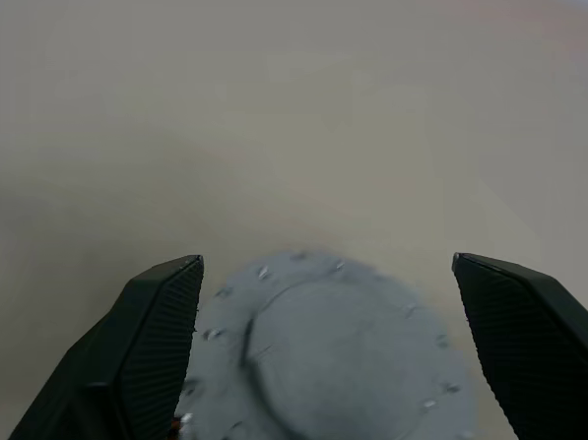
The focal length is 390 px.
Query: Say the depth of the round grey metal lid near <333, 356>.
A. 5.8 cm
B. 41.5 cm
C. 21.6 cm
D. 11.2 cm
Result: D
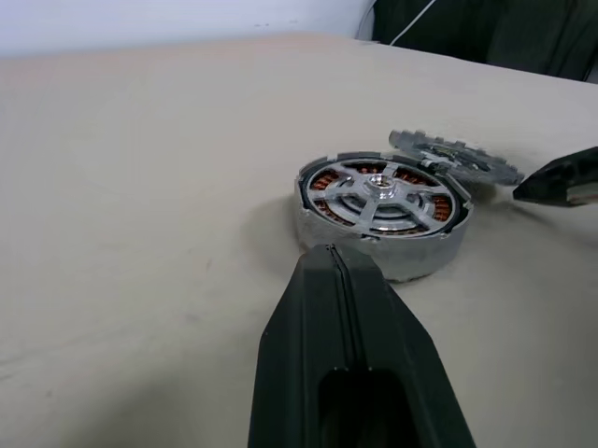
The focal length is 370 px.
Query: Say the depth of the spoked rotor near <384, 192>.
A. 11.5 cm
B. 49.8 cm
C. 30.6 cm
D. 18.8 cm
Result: D
